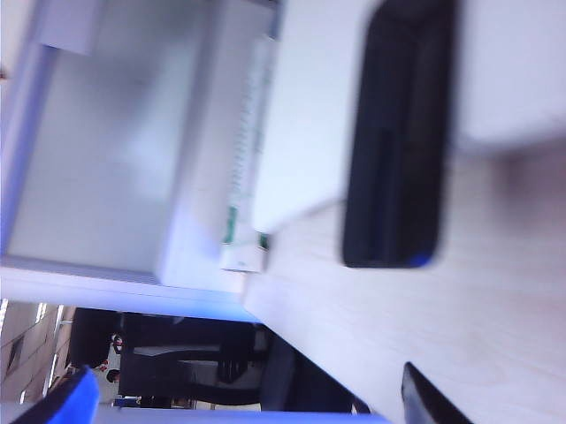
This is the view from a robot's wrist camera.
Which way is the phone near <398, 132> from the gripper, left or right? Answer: Right.
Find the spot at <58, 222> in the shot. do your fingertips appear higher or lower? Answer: The fingertips are lower in the shot.
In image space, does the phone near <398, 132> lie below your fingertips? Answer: No.
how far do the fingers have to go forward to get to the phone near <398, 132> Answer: I'd say 4.9 inches.
